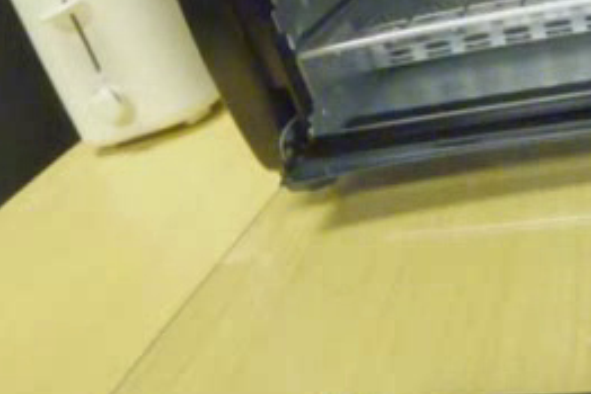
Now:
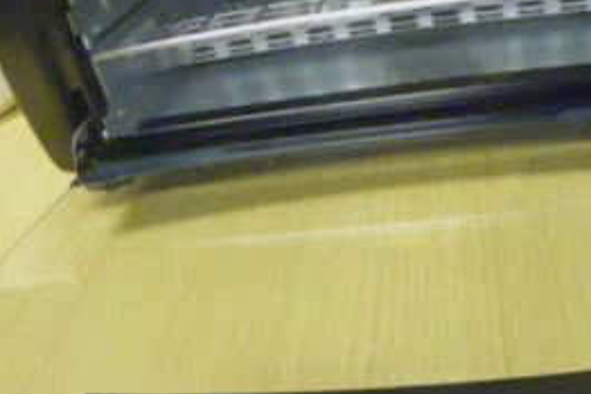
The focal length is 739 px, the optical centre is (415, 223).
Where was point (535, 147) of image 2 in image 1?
out of view
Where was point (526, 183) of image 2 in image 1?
out of view
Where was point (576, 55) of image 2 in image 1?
out of view
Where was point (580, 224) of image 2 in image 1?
out of view
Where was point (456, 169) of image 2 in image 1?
out of view
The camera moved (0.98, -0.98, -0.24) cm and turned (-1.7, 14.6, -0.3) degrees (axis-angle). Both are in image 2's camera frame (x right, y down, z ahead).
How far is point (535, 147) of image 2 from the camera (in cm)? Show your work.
In image 1: out of view, so can't triangulate
Depth by eye ~ 29.9 cm
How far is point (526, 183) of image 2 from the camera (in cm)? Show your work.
In image 1: out of view, so can't triangulate
Depth by eye ~ 27.8 cm
